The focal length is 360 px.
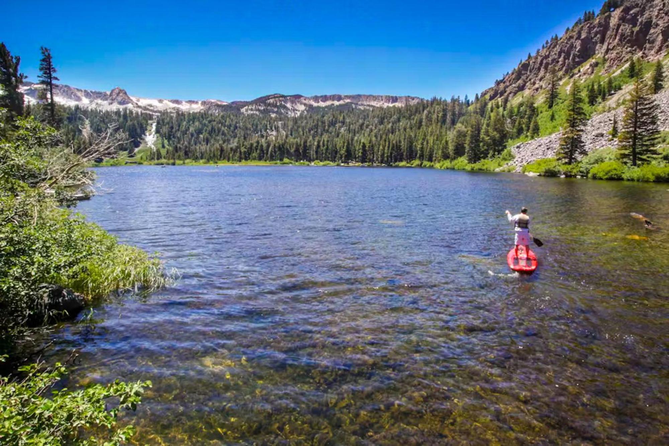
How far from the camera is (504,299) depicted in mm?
15812

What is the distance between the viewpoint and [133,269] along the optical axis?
16969 millimetres

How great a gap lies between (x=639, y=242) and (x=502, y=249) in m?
9.48

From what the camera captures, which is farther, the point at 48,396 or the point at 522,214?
the point at 522,214

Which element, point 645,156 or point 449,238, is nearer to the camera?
point 449,238

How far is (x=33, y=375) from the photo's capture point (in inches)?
375

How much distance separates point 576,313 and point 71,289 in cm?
1984

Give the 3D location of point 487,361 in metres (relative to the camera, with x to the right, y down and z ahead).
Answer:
(4.65, 4.18, 11.01)

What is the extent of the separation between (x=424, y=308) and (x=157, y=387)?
992 centimetres

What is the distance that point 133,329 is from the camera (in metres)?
12.9

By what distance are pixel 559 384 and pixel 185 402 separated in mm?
9924

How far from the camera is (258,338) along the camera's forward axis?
12.5 metres

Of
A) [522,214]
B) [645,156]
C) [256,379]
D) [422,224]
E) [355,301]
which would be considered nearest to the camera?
[256,379]

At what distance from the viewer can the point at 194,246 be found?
81.4 ft

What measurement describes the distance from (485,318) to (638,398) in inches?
201

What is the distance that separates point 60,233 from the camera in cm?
1298

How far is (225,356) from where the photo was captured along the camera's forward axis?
37.1ft

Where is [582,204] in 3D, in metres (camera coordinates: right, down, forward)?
(28.55, -2.11, 41.78)

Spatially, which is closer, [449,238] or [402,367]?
[402,367]

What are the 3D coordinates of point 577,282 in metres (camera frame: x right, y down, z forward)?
(11.72, 2.86, 17.55)

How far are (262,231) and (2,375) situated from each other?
69.7 feet

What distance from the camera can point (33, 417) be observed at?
521 cm

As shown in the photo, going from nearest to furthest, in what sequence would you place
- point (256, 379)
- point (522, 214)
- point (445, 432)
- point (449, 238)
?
point (445, 432)
point (256, 379)
point (522, 214)
point (449, 238)
